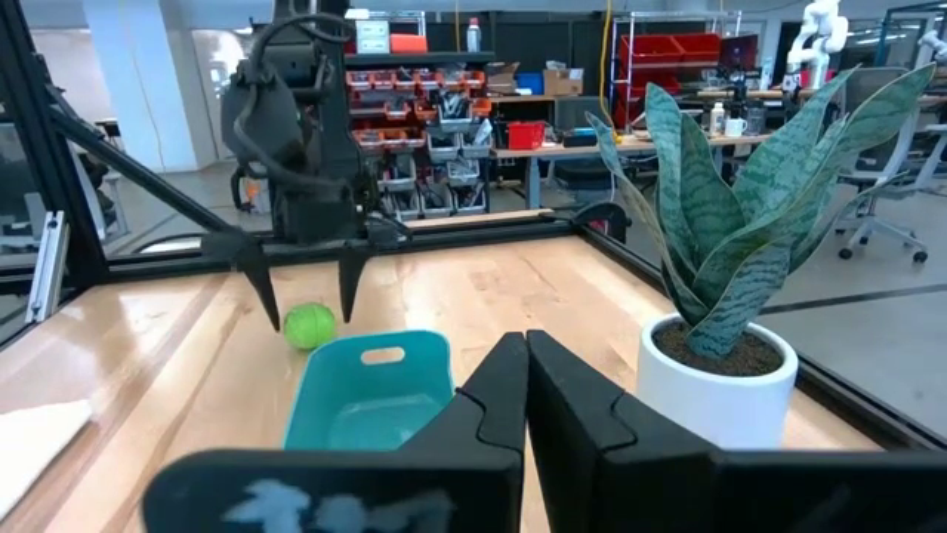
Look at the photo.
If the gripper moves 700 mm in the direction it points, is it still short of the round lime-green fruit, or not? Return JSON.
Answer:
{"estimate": false}
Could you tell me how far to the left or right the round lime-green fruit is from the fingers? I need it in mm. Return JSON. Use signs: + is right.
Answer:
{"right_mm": -176}
